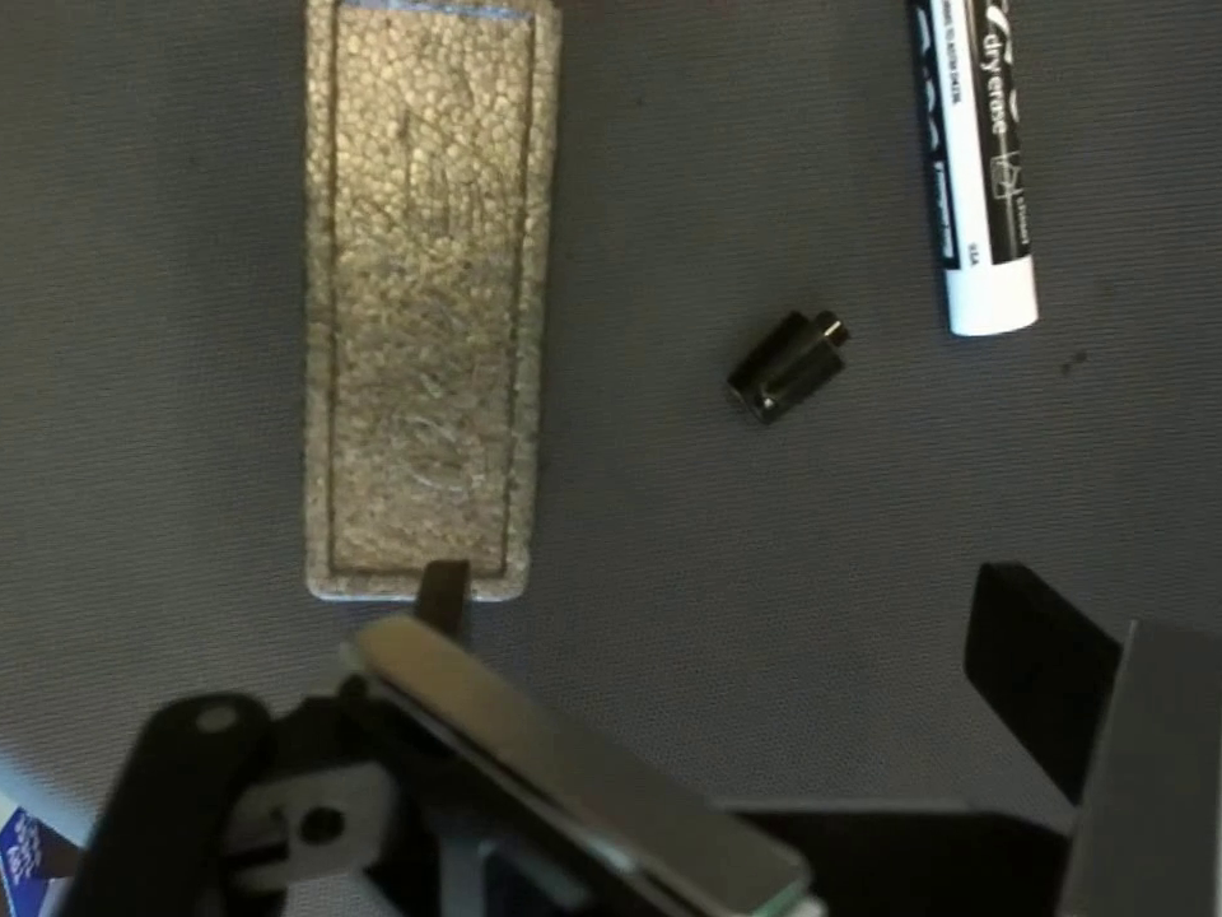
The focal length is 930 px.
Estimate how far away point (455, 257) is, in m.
0.196
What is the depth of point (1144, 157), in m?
0.224
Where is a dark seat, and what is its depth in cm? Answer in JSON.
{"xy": [49, 383], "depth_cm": 22.2}
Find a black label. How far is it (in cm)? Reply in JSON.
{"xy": [1004, 143], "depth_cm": 21.2}
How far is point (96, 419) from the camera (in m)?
0.225
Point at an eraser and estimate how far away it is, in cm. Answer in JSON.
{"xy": [421, 293], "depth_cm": 19.8}
